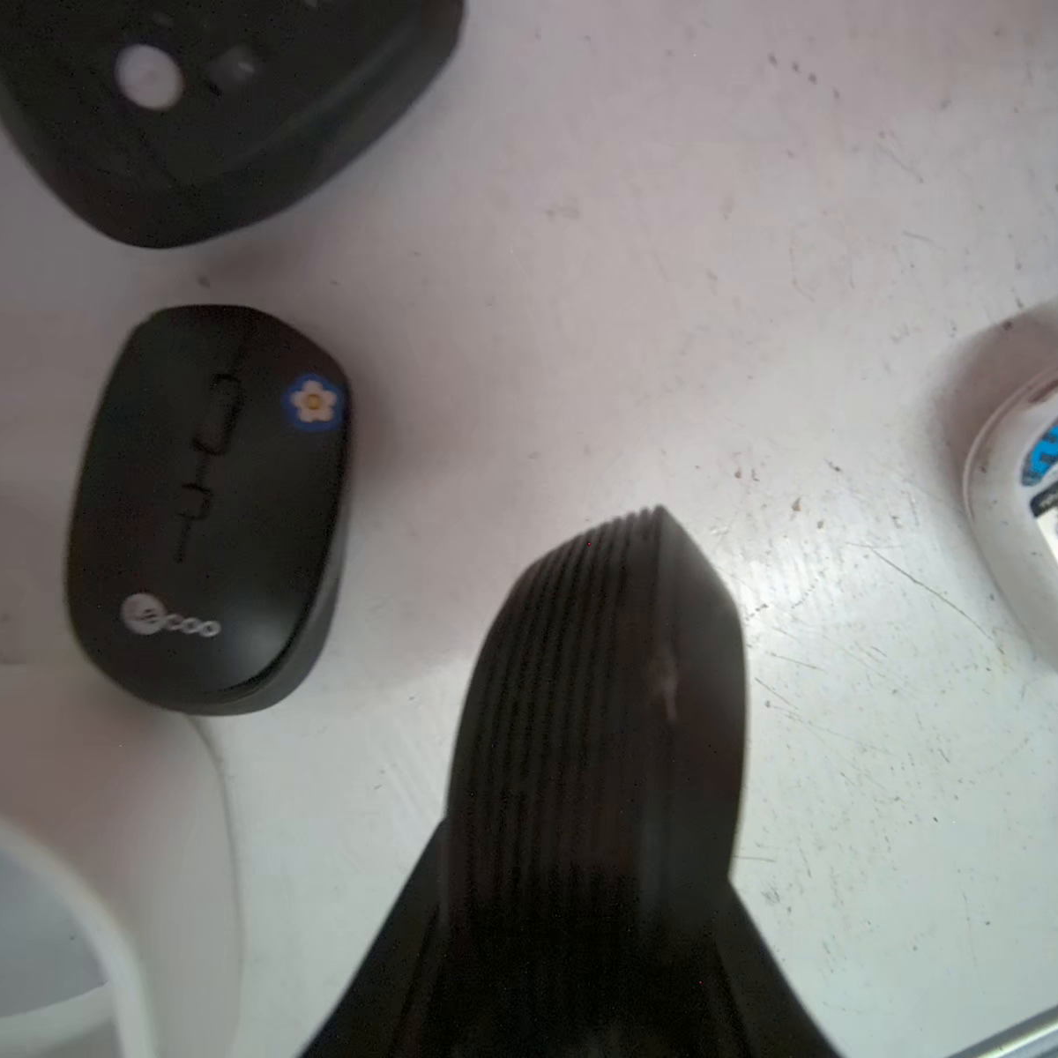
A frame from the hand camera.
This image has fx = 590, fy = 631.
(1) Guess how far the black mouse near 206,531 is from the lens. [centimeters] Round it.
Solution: 14
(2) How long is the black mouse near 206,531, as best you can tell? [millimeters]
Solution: 91
